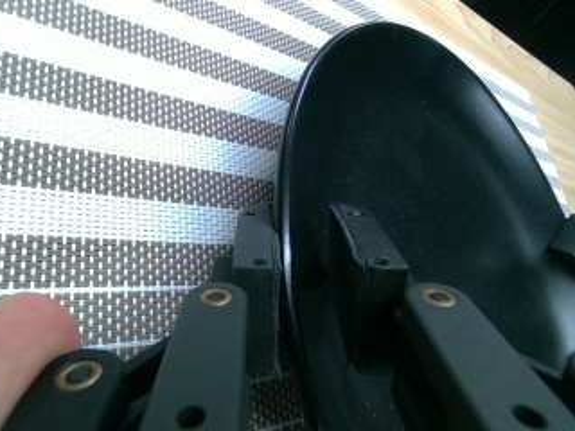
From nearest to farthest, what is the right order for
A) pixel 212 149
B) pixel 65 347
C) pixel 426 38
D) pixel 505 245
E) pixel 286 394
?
pixel 65 347
pixel 286 394
pixel 212 149
pixel 426 38
pixel 505 245

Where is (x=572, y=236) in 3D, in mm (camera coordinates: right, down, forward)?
(148, 11, 210)

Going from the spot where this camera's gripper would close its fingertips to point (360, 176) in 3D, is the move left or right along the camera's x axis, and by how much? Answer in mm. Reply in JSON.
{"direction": "right", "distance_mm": 24}

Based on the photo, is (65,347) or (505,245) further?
(505,245)

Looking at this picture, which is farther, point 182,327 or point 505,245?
point 505,245

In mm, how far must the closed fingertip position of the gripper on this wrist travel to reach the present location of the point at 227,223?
22

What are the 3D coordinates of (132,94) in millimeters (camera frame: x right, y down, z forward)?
(-44, -34, 108)

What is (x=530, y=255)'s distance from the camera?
211 millimetres

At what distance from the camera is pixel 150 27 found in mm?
118

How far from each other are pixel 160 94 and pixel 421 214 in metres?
0.120

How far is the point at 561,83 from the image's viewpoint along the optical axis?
43.3 cm

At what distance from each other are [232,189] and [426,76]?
0.394 ft

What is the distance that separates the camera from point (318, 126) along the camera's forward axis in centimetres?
13.1

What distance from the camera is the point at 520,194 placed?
0.215 metres

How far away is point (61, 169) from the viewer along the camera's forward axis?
0.295 feet

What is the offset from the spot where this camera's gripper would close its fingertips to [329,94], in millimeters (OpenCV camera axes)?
(11, -50, 22)

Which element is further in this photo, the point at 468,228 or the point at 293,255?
the point at 468,228

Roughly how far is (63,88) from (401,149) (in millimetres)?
135

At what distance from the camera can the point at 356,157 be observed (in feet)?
0.509

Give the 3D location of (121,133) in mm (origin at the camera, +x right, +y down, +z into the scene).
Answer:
(-45, -22, 102)

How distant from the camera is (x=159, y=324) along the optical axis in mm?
94

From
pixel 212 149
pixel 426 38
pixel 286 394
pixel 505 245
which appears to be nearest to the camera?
pixel 286 394

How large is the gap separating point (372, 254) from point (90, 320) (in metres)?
0.063

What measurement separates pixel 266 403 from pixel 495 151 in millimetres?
178

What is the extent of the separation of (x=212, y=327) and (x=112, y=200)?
2.00 inches

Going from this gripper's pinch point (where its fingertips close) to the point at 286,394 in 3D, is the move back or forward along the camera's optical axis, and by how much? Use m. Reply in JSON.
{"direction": "back", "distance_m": 0.020}

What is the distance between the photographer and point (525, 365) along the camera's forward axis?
0.183ft
